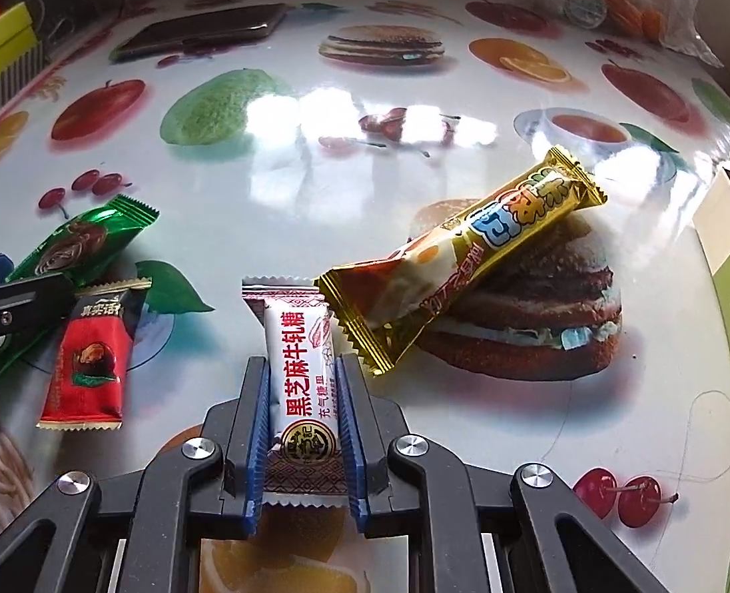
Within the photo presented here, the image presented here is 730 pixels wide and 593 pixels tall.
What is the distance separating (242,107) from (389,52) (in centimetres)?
11.7

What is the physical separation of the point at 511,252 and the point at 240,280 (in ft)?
0.337

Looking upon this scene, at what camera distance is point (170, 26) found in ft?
1.018

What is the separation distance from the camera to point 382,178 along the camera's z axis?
18.3 cm

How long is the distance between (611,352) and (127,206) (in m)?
0.213

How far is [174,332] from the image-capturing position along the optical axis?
14.2 centimetres

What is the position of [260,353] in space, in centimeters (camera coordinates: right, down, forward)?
(-3.6, 2.0, 13.7)

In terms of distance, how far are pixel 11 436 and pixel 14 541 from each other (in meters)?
0.114

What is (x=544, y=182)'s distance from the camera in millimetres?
148

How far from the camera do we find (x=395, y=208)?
0.173 metres

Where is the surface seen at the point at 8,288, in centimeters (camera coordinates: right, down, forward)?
(-12.7, 0.0, 10.7)

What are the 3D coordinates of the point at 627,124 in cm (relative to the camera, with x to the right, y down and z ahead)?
(17.8, -10.5, 21.3)

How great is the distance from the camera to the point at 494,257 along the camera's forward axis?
136 millimetres

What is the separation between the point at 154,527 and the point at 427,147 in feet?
0.634

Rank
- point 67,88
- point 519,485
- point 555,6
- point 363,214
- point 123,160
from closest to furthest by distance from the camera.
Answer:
point 519,485, point 363,214, point 123,160, point 67,88, point 555,6

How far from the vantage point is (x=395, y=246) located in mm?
162

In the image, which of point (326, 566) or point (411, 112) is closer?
point (326, 566)

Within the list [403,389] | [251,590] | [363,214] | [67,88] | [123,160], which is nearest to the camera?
[251,590]

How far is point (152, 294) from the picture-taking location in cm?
15.1

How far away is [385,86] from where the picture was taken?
0.229m

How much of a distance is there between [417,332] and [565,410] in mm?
59

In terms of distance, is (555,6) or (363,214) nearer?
(363,214)

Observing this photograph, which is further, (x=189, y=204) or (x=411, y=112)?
(x=411, y=112)
